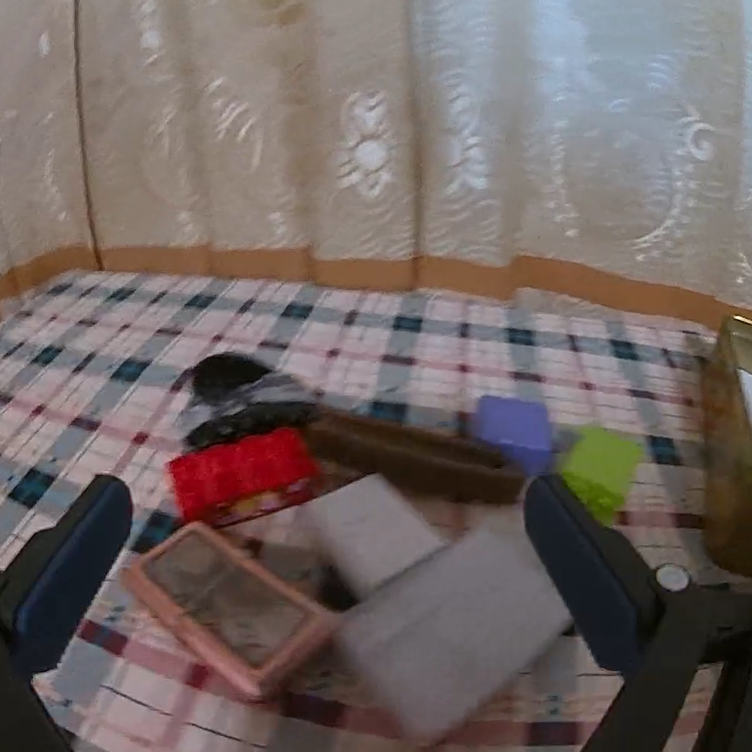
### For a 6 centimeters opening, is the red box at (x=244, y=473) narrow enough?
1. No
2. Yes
2

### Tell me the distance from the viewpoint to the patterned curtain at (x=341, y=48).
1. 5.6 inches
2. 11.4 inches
2

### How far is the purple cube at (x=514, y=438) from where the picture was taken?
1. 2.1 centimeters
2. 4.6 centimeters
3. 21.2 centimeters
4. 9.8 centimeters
3

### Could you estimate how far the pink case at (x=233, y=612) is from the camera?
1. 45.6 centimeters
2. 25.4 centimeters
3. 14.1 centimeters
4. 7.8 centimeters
3

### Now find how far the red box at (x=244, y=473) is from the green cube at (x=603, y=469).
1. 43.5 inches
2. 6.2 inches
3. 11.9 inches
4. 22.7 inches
2

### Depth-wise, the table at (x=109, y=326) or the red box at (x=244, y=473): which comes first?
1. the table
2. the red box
2

